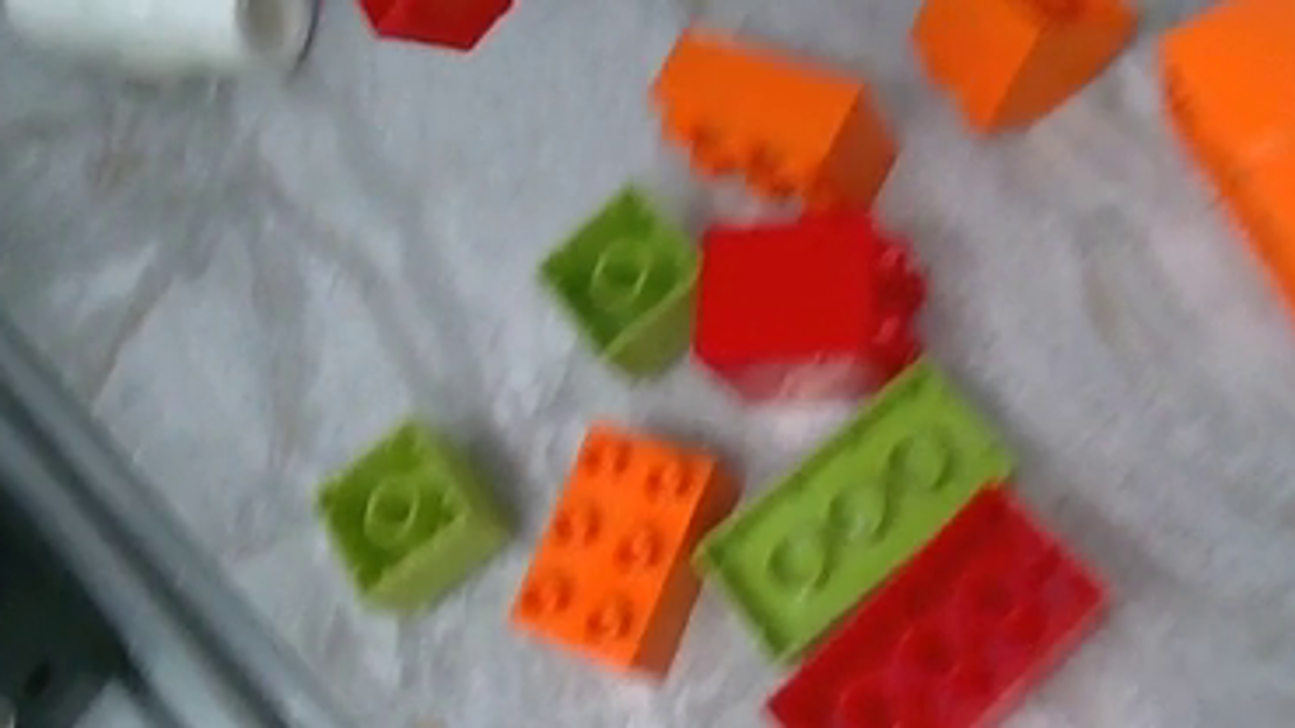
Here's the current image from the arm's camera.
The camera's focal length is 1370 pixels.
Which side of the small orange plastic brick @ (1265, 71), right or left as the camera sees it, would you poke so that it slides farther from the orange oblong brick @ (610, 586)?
Left
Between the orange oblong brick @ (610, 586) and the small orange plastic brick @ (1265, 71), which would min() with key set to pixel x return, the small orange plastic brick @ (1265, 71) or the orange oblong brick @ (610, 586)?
The orange oblong brick
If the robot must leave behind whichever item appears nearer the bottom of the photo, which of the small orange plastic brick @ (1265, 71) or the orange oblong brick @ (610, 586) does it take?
The small orange plastic brick
